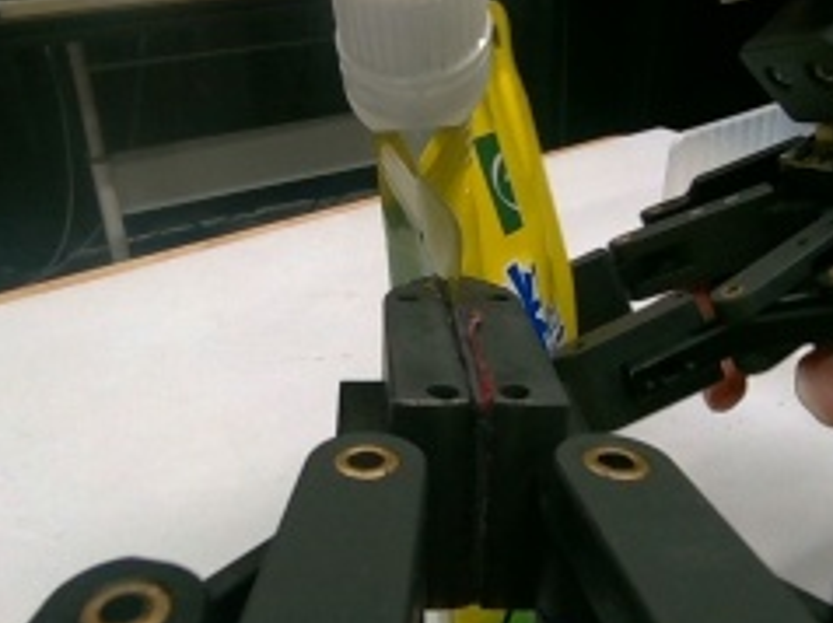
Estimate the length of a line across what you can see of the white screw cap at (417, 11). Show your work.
Actual span ≈ 1.8 cm
Edges: (336, 19), (486, 6)
Span in pixels = √((486 - 336)² + (19 - 6)²) = 151 px
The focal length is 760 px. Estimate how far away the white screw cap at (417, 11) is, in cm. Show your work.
Depth = focal length × actual span / span in pixels = 760 × 1.8 / 151 = 9.1 cm
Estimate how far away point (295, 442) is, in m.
0.350
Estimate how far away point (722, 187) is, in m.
0.239
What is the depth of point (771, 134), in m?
0.473
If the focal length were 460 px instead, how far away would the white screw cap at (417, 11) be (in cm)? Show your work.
Depth = focal length × actual span / span in pixels = 460 × 1.8 / 151 = 5.5 cm
